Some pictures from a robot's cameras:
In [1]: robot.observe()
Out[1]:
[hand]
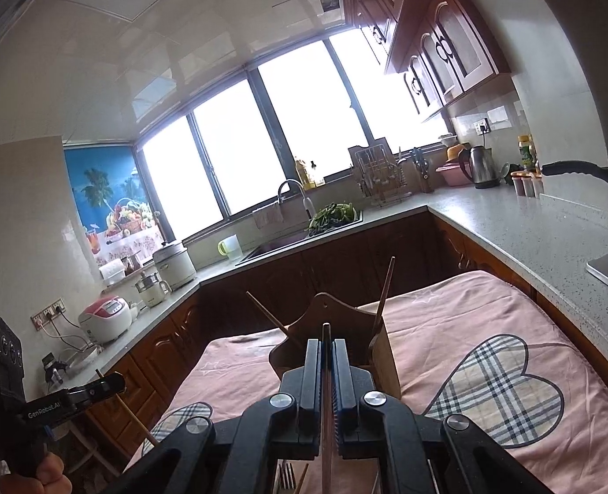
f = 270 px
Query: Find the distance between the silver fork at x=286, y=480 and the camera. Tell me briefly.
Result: Roughly 0.26 meters from the viewpoint.
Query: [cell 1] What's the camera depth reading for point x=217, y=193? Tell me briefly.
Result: Close to 2.29 meters.
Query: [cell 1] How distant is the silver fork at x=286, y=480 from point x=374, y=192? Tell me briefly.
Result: Best guess: 1.62 meters.
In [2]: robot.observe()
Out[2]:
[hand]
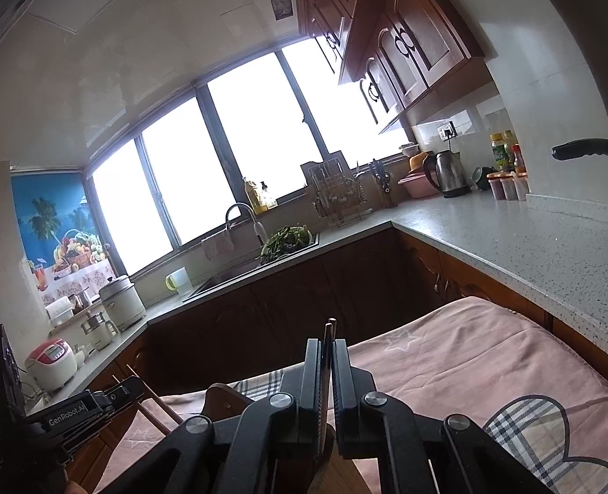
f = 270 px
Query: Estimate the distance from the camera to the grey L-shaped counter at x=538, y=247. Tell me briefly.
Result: Approximately 0.38 meters.
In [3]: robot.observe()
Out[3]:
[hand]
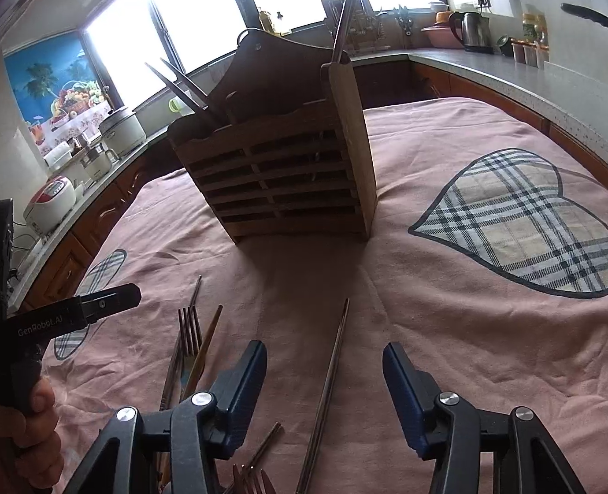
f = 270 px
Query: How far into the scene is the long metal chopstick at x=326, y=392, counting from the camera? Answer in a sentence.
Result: The camera is 0.14 meters from the long metal chopstick at x=326, y=392.
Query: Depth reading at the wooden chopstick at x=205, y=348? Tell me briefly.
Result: 0.18 meters, roughly.
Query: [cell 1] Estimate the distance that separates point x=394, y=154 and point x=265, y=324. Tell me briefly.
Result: Around 1.53 meters, point to point.
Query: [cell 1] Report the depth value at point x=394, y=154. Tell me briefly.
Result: Depth: 1.89 meters.
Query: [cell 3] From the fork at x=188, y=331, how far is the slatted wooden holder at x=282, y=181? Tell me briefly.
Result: Around 0.14 meters.
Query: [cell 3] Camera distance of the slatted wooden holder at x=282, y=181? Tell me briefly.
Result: Looks like 0.20 meters.
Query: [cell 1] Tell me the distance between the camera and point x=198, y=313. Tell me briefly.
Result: Depth: 1.57 meters.
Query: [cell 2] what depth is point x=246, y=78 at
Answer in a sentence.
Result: Its depth is about 1.81 meters.
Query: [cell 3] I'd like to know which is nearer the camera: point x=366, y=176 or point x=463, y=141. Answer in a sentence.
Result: Point x=366, y=176 sits closer.
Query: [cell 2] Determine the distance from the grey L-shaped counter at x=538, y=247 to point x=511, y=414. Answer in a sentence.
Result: I'd say 0.35 meters.
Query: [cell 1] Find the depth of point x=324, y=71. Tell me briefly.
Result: Estimated at 1.87 meters.
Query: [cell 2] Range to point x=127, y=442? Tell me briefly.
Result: About 0.37 meters.
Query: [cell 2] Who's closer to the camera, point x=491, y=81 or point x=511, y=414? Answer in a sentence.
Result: Point x=511, y=414 is closer.
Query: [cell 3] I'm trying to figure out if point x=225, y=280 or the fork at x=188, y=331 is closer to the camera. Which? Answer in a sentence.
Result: The fork at x=188, y=331 is closer to the camera.
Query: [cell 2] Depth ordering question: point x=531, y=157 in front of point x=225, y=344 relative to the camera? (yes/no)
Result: yes
